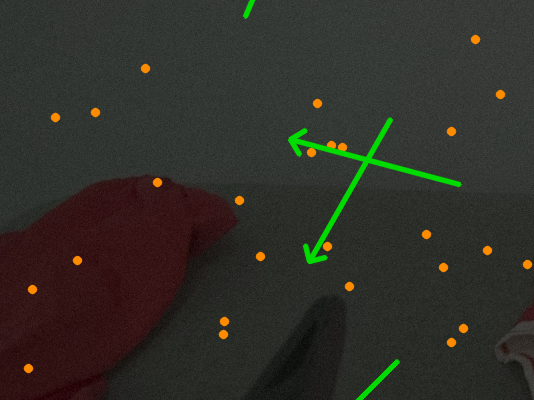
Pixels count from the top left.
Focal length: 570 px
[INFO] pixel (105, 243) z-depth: 0.325 metres.
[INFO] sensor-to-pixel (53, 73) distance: 0.669 metres.
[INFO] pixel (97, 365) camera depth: 0.265 metres.
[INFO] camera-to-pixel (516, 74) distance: 0.531 metres.
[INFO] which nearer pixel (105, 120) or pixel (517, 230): Pixel (517, 230).
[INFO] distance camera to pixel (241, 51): 0.605 metres.
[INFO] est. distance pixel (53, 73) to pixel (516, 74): 0.463 metres.
